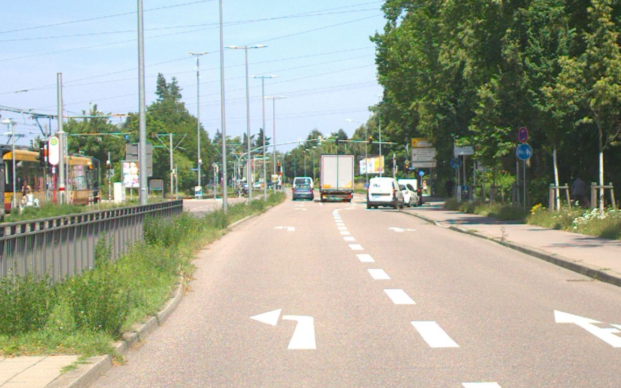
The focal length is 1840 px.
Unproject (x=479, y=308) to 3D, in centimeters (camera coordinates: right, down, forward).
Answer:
(198, 134, 2161)

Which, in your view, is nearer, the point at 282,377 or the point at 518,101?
the point at 282,377

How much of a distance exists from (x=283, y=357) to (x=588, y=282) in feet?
41.6

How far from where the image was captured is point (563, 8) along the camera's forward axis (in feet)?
195

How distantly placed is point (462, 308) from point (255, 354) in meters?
6.06

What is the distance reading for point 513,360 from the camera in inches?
602

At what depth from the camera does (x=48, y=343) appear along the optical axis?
1503 cm

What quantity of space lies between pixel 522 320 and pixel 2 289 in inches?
252

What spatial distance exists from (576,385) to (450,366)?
61.4 inches

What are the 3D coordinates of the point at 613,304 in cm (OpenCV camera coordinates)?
(370, 135, 2248)

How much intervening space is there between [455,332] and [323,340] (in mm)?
1605

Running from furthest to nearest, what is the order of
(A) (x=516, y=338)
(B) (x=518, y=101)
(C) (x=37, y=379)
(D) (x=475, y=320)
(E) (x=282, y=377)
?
(B) (x=518, y=101) → (D) (x=475, y=320) → (A) (x=516, y=338) → (E) (x=282, y=377) → (C) (x=37, y=379)

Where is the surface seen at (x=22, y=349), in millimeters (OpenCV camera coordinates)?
(-2272, 1221, 14550)

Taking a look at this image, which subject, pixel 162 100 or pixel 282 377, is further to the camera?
pixel 162 100

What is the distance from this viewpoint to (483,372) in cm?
1440

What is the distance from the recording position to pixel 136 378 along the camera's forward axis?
45.4ft

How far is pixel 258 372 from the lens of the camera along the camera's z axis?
47.2 ft

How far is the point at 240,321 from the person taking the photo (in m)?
19.6

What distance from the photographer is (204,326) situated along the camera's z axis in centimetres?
1880

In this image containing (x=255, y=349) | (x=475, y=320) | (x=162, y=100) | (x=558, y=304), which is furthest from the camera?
(x=162, y=100)

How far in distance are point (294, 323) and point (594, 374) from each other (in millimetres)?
5593

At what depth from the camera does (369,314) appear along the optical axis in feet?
67.1

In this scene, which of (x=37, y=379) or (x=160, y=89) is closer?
(x=37, y=379)
